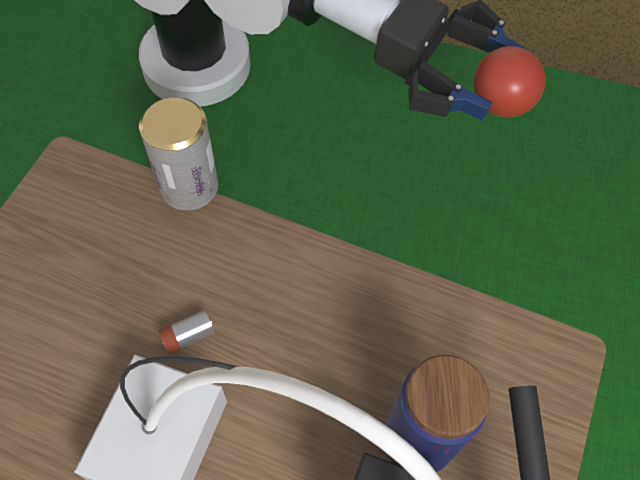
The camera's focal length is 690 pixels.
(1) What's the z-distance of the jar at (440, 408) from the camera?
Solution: I'd estimate 52.3 centimeters.
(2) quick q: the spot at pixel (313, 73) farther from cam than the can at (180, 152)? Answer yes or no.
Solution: yes
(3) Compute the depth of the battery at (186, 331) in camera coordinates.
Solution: Approximately 68.3 centimeters.
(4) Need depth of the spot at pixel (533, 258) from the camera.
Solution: 76.0 centimeters from the camera.
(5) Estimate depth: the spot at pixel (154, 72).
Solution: The spot at pixel (154, 72) sits about 82.9 centimeters away.
